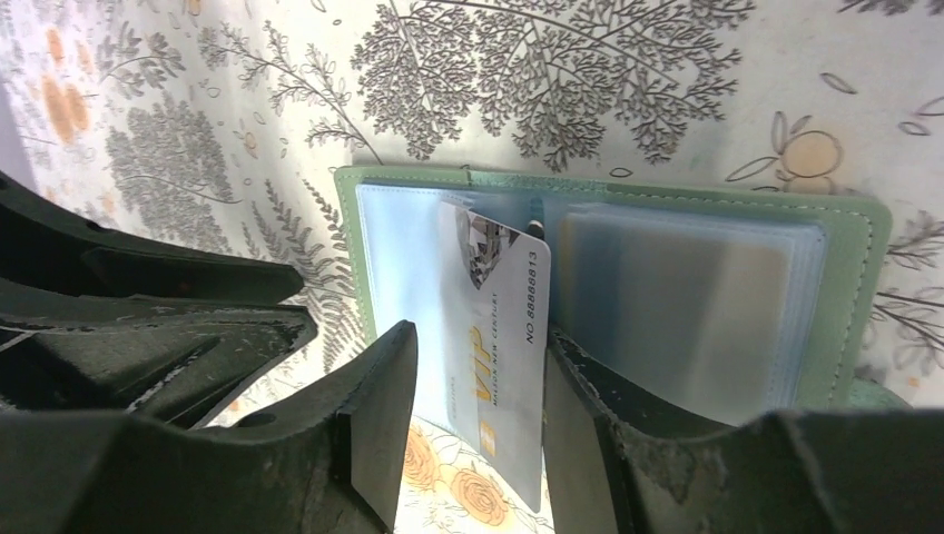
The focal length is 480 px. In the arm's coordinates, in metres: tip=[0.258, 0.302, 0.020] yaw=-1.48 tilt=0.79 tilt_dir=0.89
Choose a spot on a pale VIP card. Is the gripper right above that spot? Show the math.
Pale VIP card: at (497, 260)
Where the gripper would land: (476, 329)
Gap right in the picture ≈ 0.009 m
Gap up in the picture ≈ 0.025 m
Picture right, in the arm's axes = (cos(yaw), sin(yaw)) = (cos(-1.48), sin(-1.48)) = (0.091, -0.996)
Picture up, in the arm's axes = (-sin(yaw), cos(yaw)) = (0.996, 0.091)
Move = gap right × picture right + gap up × picture up = 0.009 × (0.091, -0.996) + 0.025 × (0.996, 0.091) = (0.026, -0.007) m
New position = tip + move = (0.258, 0.302) + (0.026, -0.007) = (0.284, 0.295) m
Length of the move = √(0.026² + (-0.007)²) = 0.027 m
Lined up (within 0.02 m)? 0.027 ≥ 0.02, so no
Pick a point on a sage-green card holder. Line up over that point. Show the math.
Sage-green card holder: at (713, 278)
Where the gripper would land: (476, 329)
Gap right in the picture ≈ 0.062 m
Gap up in the picture ≈ 0.029 m
Picture right, in the arm's axes = (cos(yaw), sin(yaw)) = (cos(-1.48), sin(-1.48)) = (0.091, -0.996)
Picture up, in the arm's axes = (-sin(yaw), cos(yaw)) = (0.996, 0.091)
Move = gap right × picture right + gap up × picture up = 0.062 × (0.091, -0.996) + 0.029 × (0.996, 0.091) = (0.035, -0.059) m
New position = tip + move = (0.258, 0.302) + (0.035, -0.059) = (0.293, 0.243) m
Length of the move = √(0.035² + (-0.059)²) = 0.069 m
Lined up before the move (within 0.02 m)? 0.069 ≥ 0.02, so no
